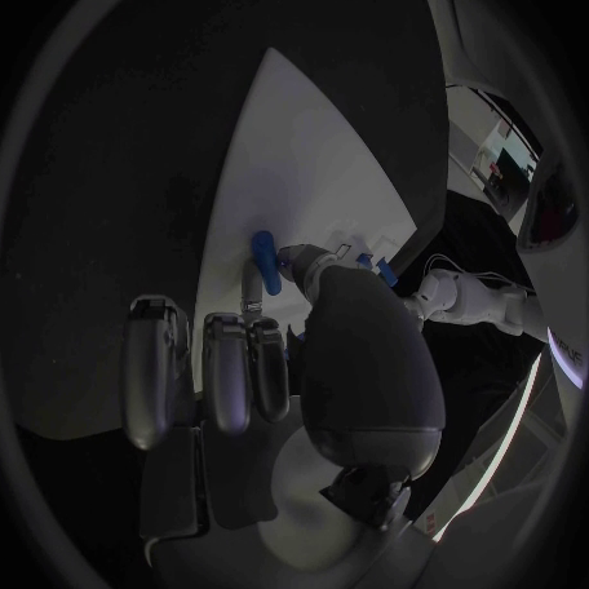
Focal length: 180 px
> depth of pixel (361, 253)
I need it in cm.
17.7 centimeters
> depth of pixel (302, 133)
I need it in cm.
7.5 centimeters
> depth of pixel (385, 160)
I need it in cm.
11.9 centimeters
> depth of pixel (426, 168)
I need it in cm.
15.8 centimeters
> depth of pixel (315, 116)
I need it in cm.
7.1 centimeters
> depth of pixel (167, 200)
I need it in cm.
6.4 centimeters
